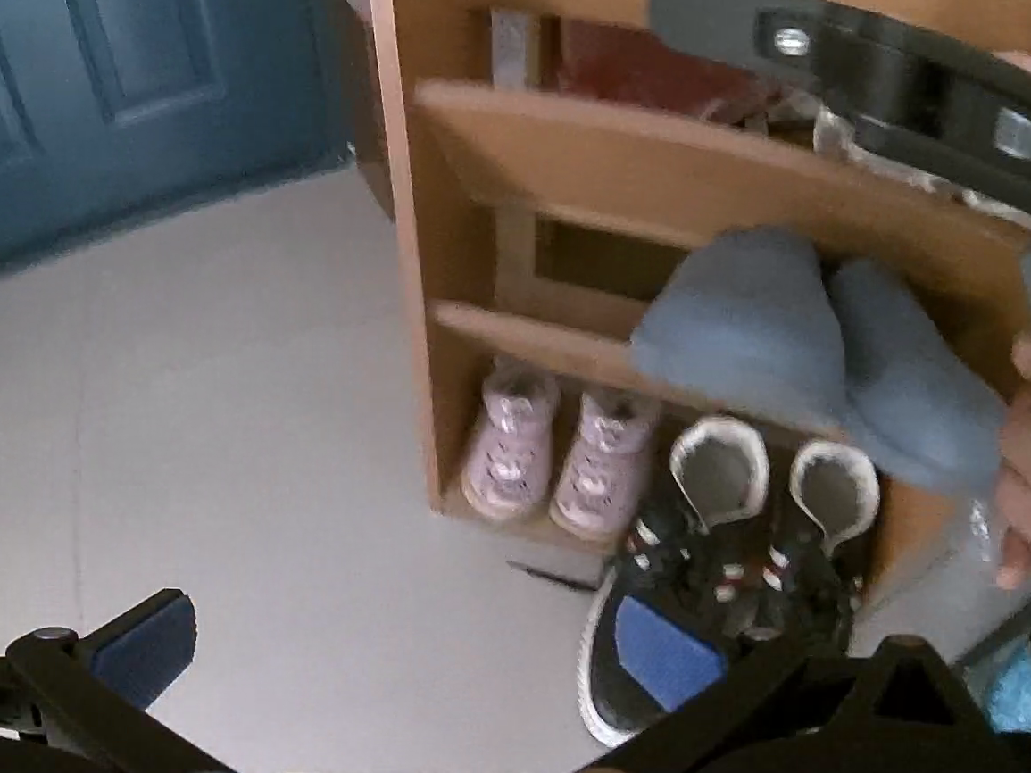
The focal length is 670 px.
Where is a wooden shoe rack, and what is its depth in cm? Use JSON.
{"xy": [513, 187], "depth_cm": 42.4}
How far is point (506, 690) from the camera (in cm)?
49.1
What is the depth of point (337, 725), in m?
0.482
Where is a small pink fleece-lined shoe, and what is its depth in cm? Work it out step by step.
Pixel: (509, 457)
Edges: (495, 522), (531, 370)
Span in the image = sqrt((531 - 495)^2 + (522 - 370)^2) = 156 px
Real span ≈ 13.2 cm
Depth = focal length * real span / span in the image = 670 * 13.2 / 156 = 56.7 cm
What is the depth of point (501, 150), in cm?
37.2
